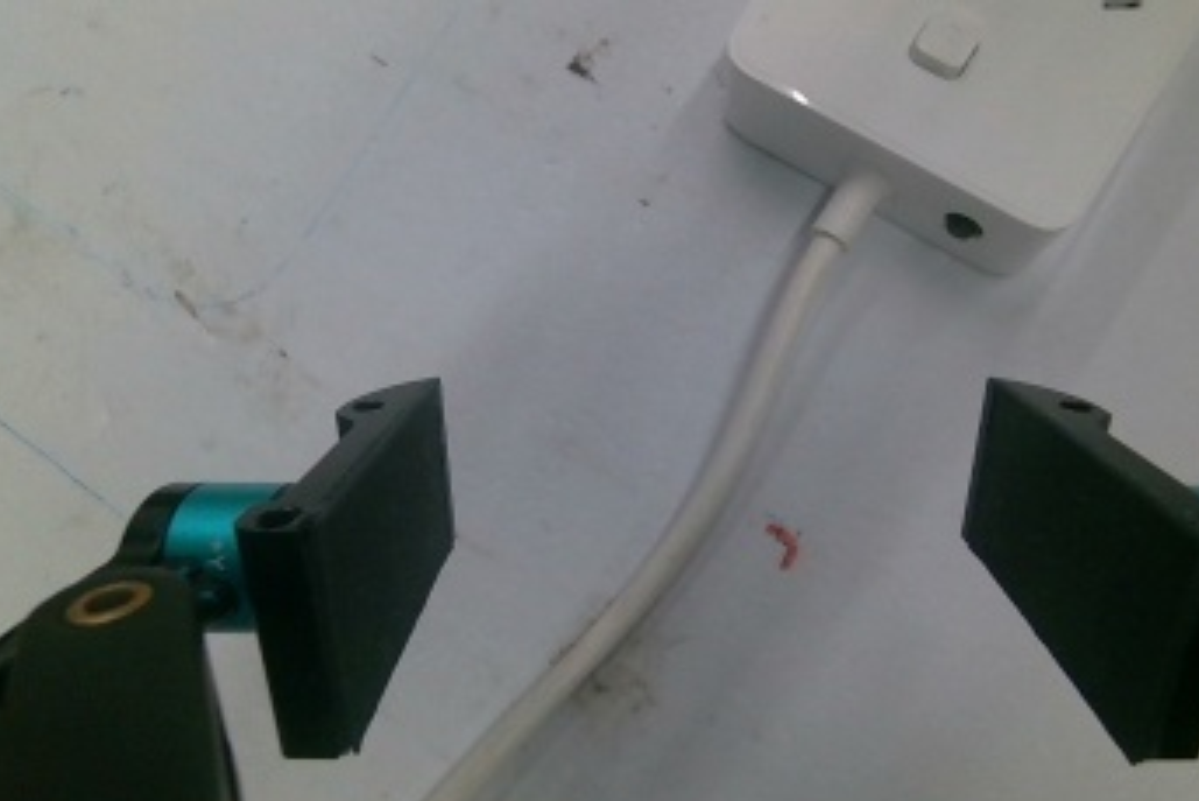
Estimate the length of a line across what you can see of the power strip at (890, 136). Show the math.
Physical span ≈ 8.5 cm
Endpoints: (742, 136), (1134, 136)
Apparent span = 1134 - 742 = 392 px
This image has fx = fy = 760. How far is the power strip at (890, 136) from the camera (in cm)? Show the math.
Depth = focal length * physical span / apparent span = 760 * 8.5 / 392 = 16.5 cm
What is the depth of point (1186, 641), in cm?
7.3
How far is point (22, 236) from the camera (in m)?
0.218
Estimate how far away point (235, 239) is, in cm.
21.0
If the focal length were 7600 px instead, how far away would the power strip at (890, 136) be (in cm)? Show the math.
Depth = focal length * physical span / apparent span = 7600 * 8.5 / 392 = 164.8 cm
